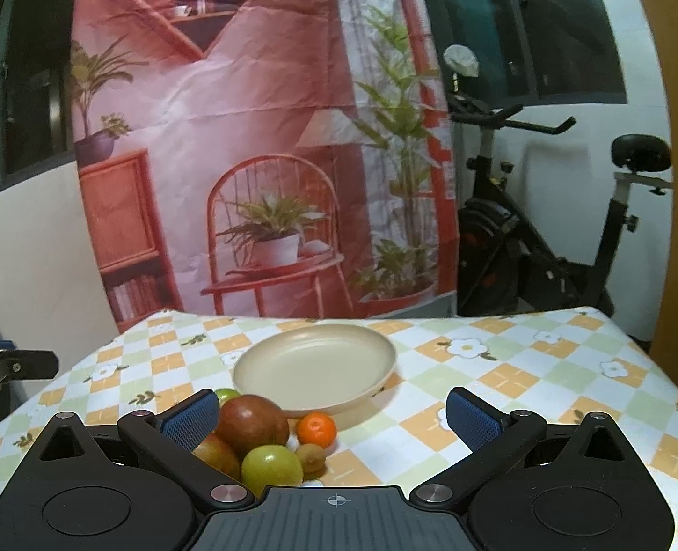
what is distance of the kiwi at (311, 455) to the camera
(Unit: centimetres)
25.9 centimetres or so.
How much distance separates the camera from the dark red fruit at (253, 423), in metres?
About 0.260 metres from the camera.
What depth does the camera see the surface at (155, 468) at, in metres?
0.063 metres from the camera.
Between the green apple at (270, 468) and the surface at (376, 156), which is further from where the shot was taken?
Probably the surface at (376, 156).
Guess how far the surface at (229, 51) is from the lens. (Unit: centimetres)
Depth: 82.7 centimetres.
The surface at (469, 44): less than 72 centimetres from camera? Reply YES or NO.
NO
